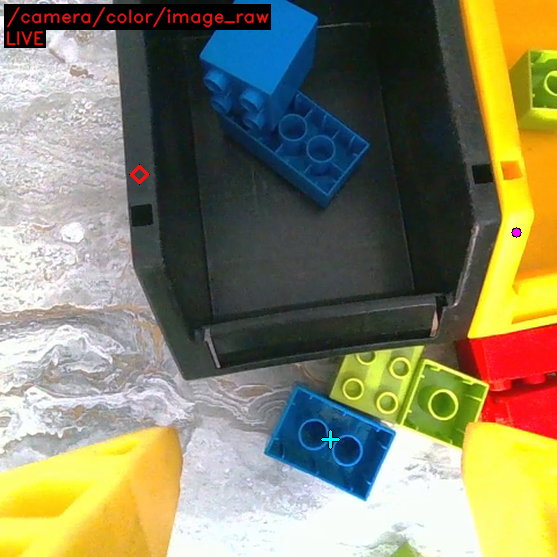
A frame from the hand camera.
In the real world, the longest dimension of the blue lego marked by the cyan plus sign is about 4.8 cm.
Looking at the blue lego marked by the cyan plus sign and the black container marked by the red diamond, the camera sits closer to the black container.
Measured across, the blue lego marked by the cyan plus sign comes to 3.1 cm.
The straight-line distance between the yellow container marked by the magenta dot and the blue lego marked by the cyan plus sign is 11.5 cm.
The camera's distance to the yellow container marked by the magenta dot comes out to 15.4 cm.
